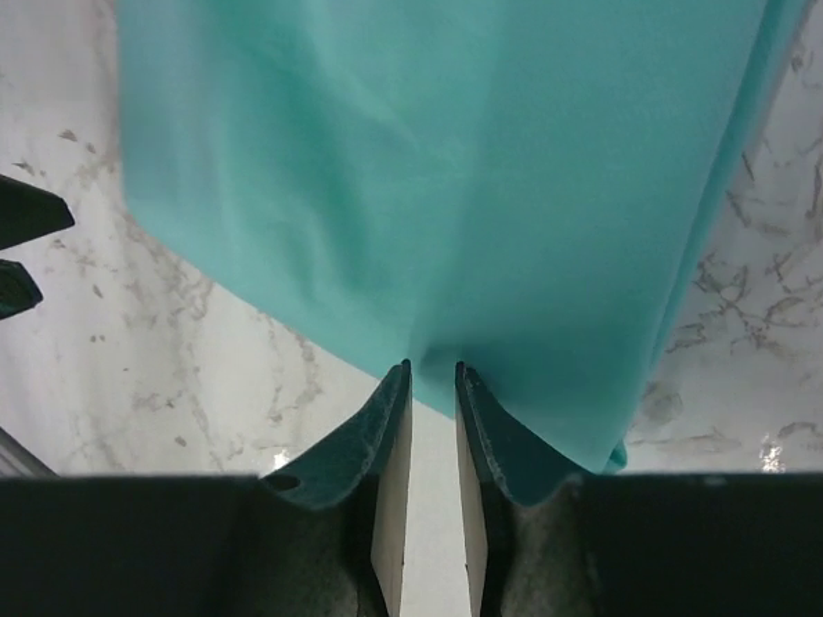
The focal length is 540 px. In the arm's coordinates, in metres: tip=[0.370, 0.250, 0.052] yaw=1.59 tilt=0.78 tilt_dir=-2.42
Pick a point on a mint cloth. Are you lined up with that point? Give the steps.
Mint cloth: at (437, 170)
Spot straight below the gripper: (458, 363)
Offset right in the picture ~ -0.009 m
Offset up in the picture ~ 0.054 m
Picture right, in the arm's axes = (cos(yaw), sin(yaw)) = (cos(1.59), sin(1.59)) = (-0.019, 1.000)
Picture up, in the arm's axes = (-sin(yaw), cos(yaw)) = (-1.000, -0.019)
Move = offset right * picture right + offset up * picture up = -0.009 * (-0.019, 1.000) + 0.054 * (-1.000, -0.019) = (-0.054, -0.010) m
Target = tip + move = (0.370, 0.250) + (-0.054, -0.010) = (0.316, 0.240) m
Distance to move = sqrt((-0.054)**2 + (-0.010)**2) = 0.055 m
Lined up (within 0.02 m)? 0.055 >= 0.02, so no
